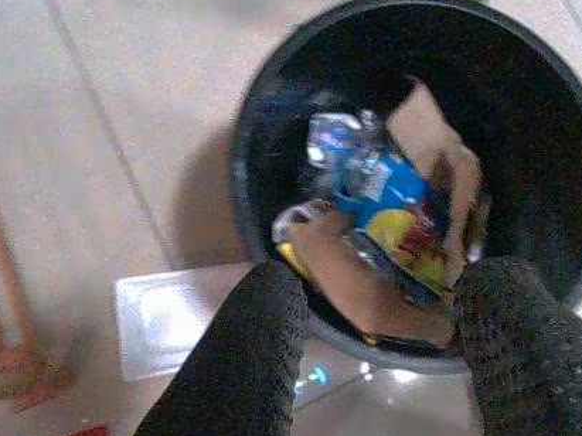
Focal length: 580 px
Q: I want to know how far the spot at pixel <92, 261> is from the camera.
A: about 0.586m
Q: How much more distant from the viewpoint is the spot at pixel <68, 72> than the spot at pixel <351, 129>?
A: about 0.145m
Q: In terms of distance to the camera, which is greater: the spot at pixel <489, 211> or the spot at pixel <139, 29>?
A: the spot at pixel <139, 29>
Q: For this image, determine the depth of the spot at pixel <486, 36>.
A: about 0.413m
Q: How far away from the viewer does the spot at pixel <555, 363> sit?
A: about 0.064m
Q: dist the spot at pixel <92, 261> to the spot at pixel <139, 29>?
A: about 0.258m
